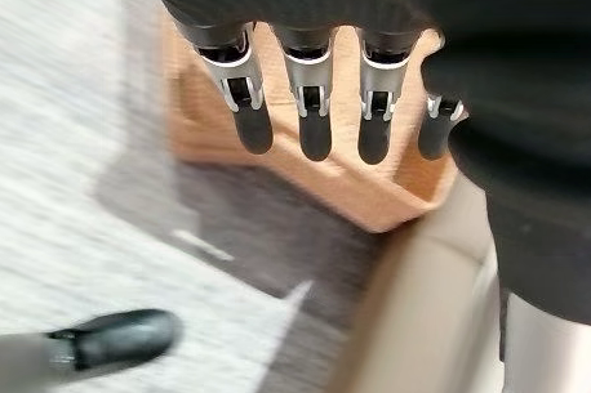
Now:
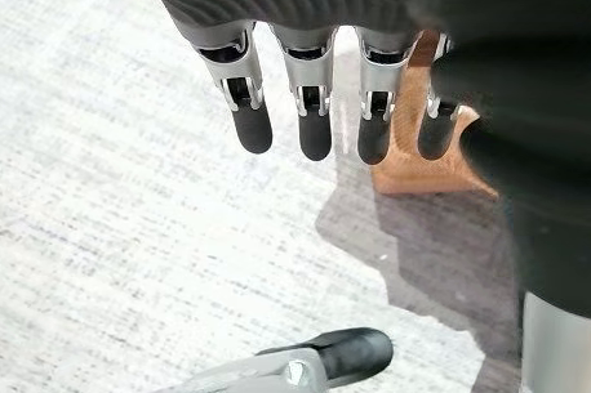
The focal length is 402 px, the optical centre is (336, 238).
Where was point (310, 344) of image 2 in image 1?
[70, 330]
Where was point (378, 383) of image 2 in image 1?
[164, 368]
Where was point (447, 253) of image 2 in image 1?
[252, 229]
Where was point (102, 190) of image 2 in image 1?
out of view
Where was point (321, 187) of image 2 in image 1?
[104, 147]
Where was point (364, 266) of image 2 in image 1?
[154, 241]
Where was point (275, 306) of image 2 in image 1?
[33, 286]
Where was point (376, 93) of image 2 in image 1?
on the gripper
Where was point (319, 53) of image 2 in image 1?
on the gripper
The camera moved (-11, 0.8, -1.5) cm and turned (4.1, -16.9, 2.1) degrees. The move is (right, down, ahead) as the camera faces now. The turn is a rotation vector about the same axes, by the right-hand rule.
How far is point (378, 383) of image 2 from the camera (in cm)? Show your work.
Same point in image 1: (164, 368)
Lens distortion: small
With the camera's turn undone = (164, 368) rotated by (-4.1, 16.9, -2.1) degrees = (294, 393)
Shift in x = 294 - 378 = -84 px
Pixels from centre = 294 - 336 = -42 px
Depth = (focal length · move right - pixels from centre · move ahead) / shift = (402 · (-11) - (-42) · (-1.5)) / (-84) = (-4422 - 63) / (-84) = -4485 / (-84) = 53.4 cm
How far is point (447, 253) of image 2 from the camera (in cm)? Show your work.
Same point in image 1: (252, 229)
Lens distortion: small
With the camera's turn undone = (252, 229) rotated by (-4.1, 16.9, -2.1) degrees = (372, 259)
Shift in x = 372 - 447 = -75 px
Pixels from centre = 372 - 336 = 36 px
Depth = (focal length · move right - pixels from centre · move ahead) / shift = (402 · (-11) - 36 · (-1.5)) / (-75) = (-4422 - (-54)) / (-75) = -4368 / (-75) = 58.2 cm
